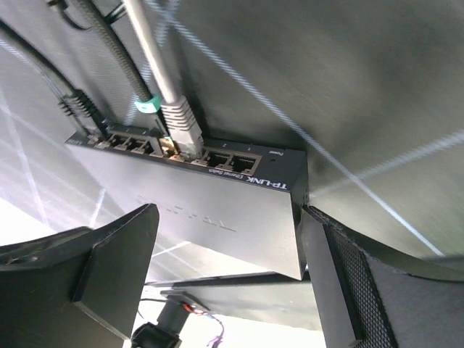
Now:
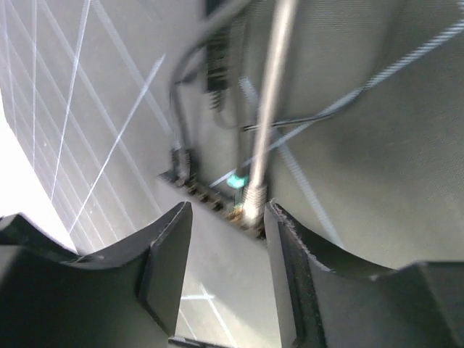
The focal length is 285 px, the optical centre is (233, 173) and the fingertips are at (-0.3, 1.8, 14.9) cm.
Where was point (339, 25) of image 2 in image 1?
out of view
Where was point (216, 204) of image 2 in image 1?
[145, 147]
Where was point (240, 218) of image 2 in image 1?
[178, 154]
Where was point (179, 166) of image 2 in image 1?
[79, 118]
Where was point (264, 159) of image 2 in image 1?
[161, 55]
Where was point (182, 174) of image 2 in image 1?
[89, 128]
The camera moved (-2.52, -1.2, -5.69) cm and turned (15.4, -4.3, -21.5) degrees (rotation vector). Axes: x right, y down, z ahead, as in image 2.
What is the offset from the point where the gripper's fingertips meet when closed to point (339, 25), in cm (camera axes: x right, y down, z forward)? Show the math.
Match in image 1: out of view, so can't triangulate
Depth by eye ≈ 12.9 cm
Right of the camera = (x − centre x) × depth ÷ focal length = (339 − 233) × 12.9 ÷ 285 = 4.8 cm
Down from the camera = (y − centre y) × depth ÷ focal length = (25 − 173) × 12.9 ÷ 285 = -6.7 cm
Offset = (right, down, depth) − fingertips = (4.8, -6.7, 12.9) − (-0.3, 1.8, 14.9) = (5.1, -8.5, -2.0) cm
Between the fingers? no
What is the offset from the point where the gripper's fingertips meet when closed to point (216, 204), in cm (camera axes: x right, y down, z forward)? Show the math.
Match in image 1: (145, 147)
Lens distortion: small
Corrected for the turn = (145, 147) rotated by (-15.4, 4.3, 21.5) degrees = (169, 196)
Parallax in x = 169 − 216 = -47 px
Pixels from centre = 169 − 233 = -64 px
Depth = (focal length × move right − pixels from centre × move ahead) ÷ parallax = (285 × (-2.52) − (-64) × (-5.69)) ÷ (-47) = (-718.2 − 364.16) ÷ (-47) = -1082.36 ÷ (-47) = 23.0 cm
Right of the camera = (x − centre x) × depth ÷ focal length = (216 − 233) × 23.0 ÷ 285 = -1.4 cm
Down from the camera = (y − centre y) × depth ÷ focal length = (204 − 173) × 23.0 ÷ 285 = 2.5 cm
Offset = (right, down, depth) − fingertips = (-1.4, 2.5, 23.0) − (-0.3, 1.8, 14.9) = (-1.1, 0.7, 8.1) cm
Between the fingers? no
